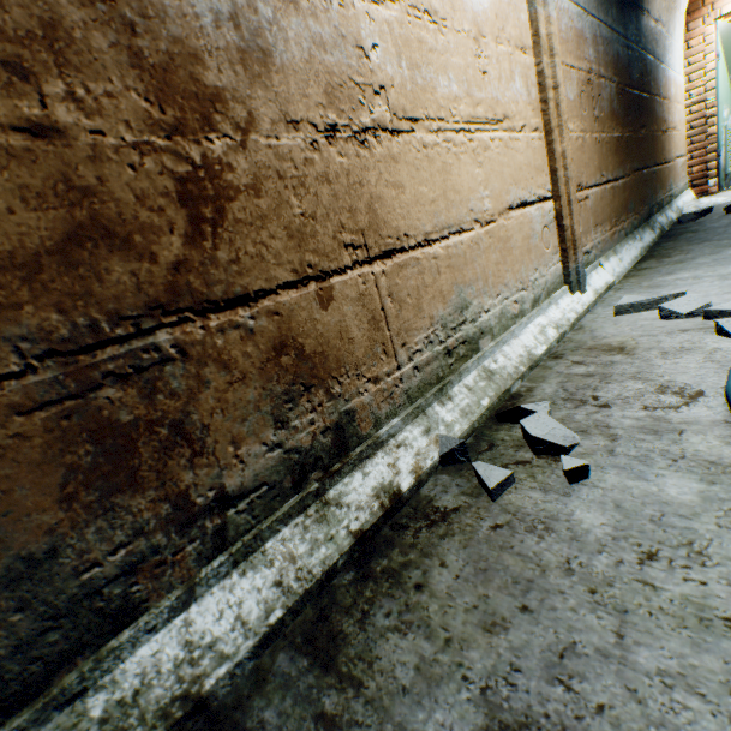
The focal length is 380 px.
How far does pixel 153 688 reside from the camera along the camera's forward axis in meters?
0.61

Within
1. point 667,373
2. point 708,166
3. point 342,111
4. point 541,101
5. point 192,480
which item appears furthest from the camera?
point 708,166

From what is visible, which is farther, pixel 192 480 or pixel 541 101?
pixel 541 101

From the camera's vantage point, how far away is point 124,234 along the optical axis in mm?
645

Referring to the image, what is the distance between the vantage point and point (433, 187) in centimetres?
126

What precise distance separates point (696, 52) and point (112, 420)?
25.9 feet

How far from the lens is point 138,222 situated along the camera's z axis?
66 centimetres

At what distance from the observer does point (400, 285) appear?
1143 millimetres

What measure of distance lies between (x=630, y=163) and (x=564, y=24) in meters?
1.57

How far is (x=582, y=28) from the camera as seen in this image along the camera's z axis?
91.4 inches

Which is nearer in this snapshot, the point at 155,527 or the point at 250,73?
the point at 155,527

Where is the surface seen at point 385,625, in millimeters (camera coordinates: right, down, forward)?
(37, 480, 697)

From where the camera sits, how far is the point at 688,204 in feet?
16.0

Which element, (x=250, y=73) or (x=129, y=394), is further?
(x=250, y=73)

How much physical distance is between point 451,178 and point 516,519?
110cm

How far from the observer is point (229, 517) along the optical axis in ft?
2.52

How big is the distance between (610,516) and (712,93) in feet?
23.8

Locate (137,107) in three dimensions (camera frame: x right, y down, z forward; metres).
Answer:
(-0.39, -0.44, 0.66)

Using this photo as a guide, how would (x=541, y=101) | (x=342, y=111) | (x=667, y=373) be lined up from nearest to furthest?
(x=342, y=111) < (x=667, y=373) < (x=541, y=101)

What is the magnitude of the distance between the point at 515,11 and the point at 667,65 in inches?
172

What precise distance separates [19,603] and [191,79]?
909mm

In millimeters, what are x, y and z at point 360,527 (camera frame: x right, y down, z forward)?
(-12, 386, 904)

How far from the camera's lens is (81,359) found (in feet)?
1.97
